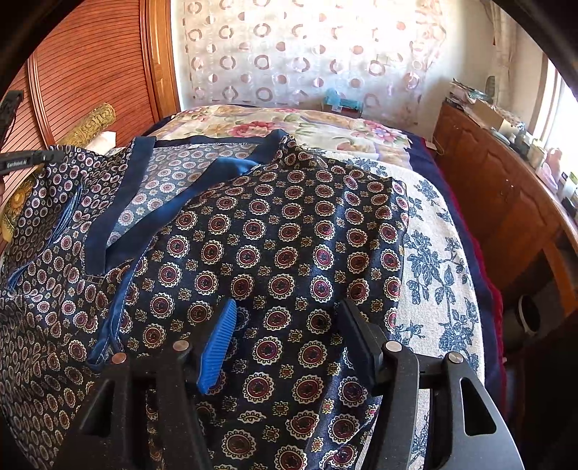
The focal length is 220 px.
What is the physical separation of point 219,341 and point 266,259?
2.42 inches

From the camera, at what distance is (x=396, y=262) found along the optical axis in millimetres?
129

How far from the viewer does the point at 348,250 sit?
140 mm

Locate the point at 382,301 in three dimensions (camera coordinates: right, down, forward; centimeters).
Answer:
(5.3, 3.0, 11.5)

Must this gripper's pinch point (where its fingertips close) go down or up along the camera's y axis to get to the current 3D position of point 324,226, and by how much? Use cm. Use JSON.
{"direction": "up", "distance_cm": 5.0}

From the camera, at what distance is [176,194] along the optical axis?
0.196 meters

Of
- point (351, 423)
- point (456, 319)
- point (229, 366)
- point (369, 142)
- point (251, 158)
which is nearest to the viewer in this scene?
point (351, 423)

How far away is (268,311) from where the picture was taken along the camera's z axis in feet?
0.384

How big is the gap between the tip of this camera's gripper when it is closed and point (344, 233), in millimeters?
62

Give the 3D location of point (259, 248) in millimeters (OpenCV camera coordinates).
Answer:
(-17, 1, 139)

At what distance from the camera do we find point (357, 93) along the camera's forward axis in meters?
1.421

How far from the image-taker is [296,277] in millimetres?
126

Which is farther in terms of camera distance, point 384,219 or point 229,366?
point 384,219

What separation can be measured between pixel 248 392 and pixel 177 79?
238.2cm

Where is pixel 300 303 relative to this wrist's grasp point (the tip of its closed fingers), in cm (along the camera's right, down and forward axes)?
(0.6, -0.6, -1.2)

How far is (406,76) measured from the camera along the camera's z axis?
1.172m

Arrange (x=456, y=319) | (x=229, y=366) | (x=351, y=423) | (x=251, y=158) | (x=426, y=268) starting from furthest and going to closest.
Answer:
(x=251, y=158) > (x=426, y=268) > (x=456, y=319) > (x=229, y=366) > (x=351, y=423)

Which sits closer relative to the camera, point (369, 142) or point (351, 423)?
point (351, 423)

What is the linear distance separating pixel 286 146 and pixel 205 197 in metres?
0.111

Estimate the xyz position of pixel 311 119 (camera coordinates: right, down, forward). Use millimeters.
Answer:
(125, -655, 1017)

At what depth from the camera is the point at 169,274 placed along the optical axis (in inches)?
4.90

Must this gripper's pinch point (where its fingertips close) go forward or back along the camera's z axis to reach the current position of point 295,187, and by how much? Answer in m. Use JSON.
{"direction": "forward", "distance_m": 0.047}

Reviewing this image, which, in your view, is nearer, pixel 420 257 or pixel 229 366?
pixel 229 366

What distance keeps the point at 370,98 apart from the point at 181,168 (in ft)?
5.922

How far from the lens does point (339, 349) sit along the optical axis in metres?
0.102

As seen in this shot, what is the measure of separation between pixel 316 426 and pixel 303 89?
1971 millimetres

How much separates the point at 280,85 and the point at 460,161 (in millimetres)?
1497
